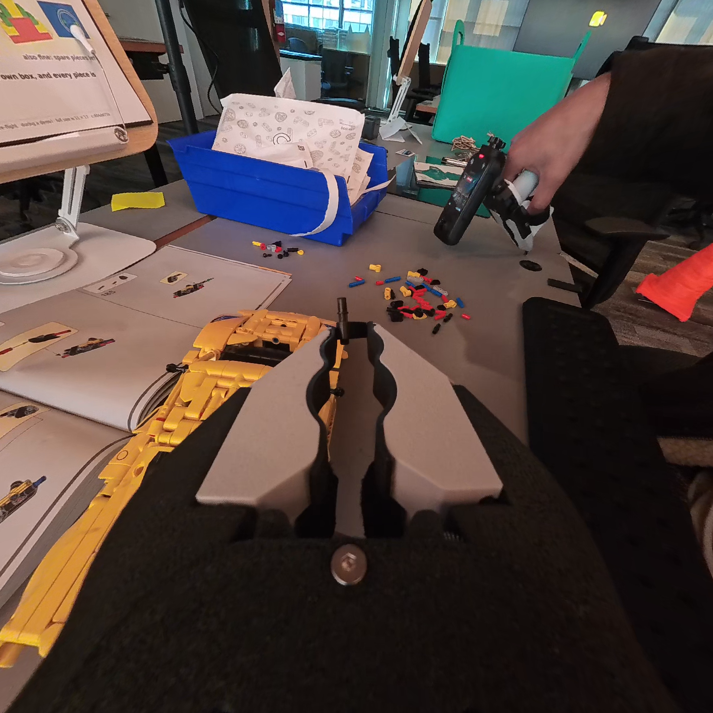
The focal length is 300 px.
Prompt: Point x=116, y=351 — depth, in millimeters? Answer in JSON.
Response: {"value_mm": 263}

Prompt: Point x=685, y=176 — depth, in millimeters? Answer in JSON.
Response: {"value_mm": 337}

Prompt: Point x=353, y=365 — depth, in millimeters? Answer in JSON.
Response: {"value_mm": 298}

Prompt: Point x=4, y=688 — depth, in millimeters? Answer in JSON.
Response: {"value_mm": 138}

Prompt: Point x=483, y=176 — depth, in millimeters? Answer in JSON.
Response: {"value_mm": 378}

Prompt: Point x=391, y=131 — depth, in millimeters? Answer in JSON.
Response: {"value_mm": 1128}

